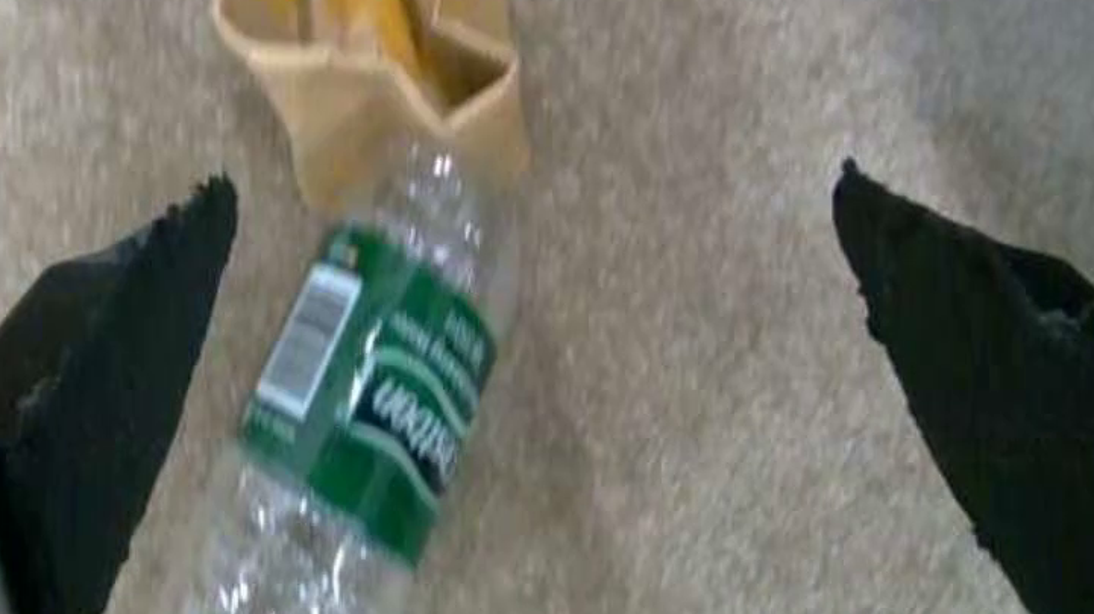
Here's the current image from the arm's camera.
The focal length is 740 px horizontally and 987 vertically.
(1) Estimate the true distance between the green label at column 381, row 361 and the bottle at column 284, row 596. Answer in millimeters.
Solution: Somewhere around 51 millimetres.
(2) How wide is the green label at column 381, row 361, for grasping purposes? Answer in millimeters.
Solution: I'd put it at 56 millimetres.
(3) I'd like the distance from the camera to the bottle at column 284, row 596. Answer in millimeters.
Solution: Roughly 190 millimetres from the viewpoint.
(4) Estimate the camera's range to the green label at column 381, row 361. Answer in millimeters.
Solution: It's roughly 197 millimetres from the lens.
